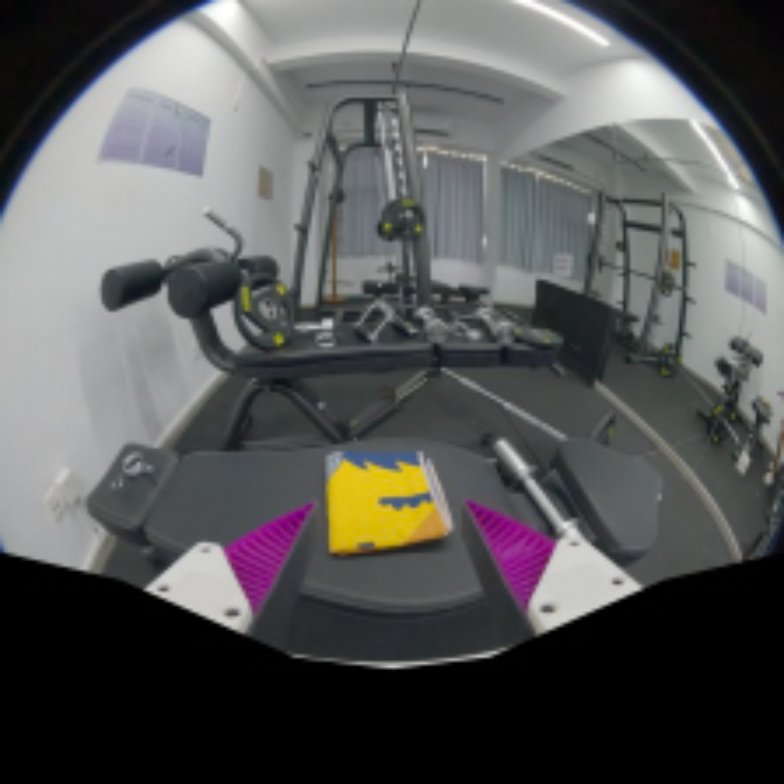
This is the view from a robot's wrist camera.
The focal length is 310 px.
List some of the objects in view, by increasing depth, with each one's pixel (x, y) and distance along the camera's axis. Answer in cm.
- yellow and blue towel: [372, 498], 46.4 cm
- black weight plate: [264, 313], 90.9 cm
- chrome dumbbell: [435, 330], 98.9 cm
- chrome dumbbell: [502, 330], 99.3 cm
- black weight plate: [537, 337], 101.0 cm
- black weight plate: [404, 218], 191.0 cm
- black flat panel: [586, 327], 223.8 cm
- wall poster: [561, 264], 251.0 cm
- black weight bench: [474, 295], 297.2 cm
- grey curtain: [365, 169], 371.9 cm
- grey curtain: [453, 187], 403.9 cm
- grey curtain: [544, 218], 424.2 cm

